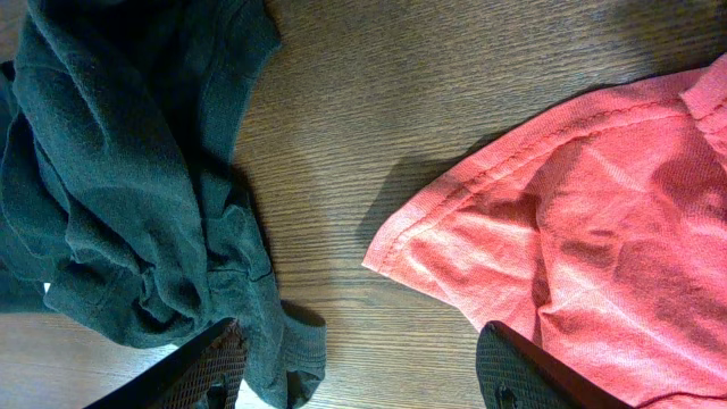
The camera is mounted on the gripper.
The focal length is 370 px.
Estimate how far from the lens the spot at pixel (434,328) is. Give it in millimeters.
186

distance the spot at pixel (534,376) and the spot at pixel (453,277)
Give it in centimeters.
9.3

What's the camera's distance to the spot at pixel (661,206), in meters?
0.133

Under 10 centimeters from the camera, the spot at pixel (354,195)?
No

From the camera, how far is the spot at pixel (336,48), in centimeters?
15.6

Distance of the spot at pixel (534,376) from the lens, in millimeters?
67

